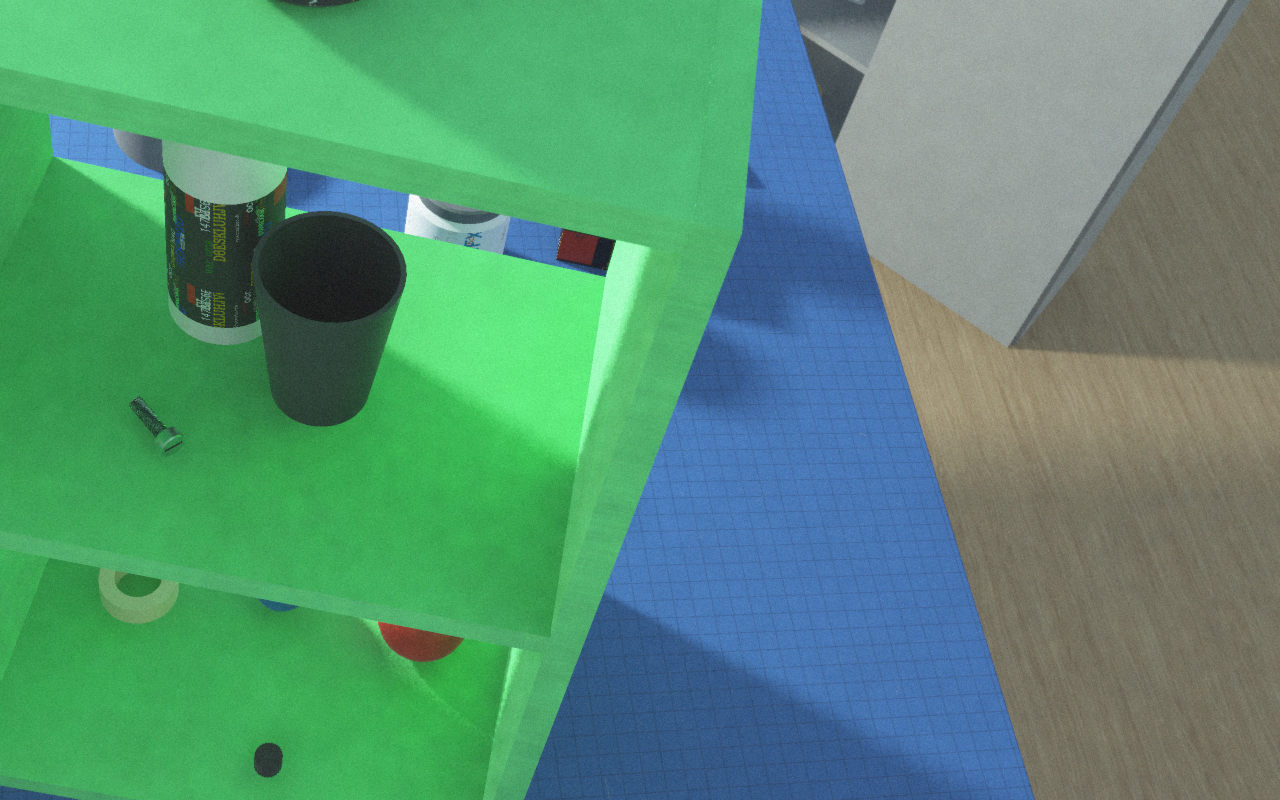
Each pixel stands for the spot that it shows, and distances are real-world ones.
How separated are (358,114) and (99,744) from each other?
64.3 centimetres

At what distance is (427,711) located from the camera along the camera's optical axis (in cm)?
111.8

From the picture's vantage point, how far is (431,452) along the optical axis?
867 mm

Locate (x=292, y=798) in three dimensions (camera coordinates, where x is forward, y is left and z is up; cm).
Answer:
(106.2, 22.9, -26.3)

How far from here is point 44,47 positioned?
553 millimetres

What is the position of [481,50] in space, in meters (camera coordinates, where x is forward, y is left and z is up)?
(0.598, 0.059, 0.130)

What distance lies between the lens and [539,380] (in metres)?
0.911

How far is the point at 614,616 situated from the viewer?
1.214 meters

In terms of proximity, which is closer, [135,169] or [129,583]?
[129,583]

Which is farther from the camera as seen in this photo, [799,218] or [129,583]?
[799,218]

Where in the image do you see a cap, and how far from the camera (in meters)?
[268, 759], 1.059 meters

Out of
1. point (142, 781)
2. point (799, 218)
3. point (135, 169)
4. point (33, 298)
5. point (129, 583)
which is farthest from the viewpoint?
point (799, 218)

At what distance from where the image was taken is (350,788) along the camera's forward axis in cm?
107.4

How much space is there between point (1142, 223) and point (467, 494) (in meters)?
2.407

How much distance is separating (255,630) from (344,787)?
132 millimetres

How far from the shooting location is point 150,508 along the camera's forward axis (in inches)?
31.97

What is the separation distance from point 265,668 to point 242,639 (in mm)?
28

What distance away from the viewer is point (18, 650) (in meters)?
1.083
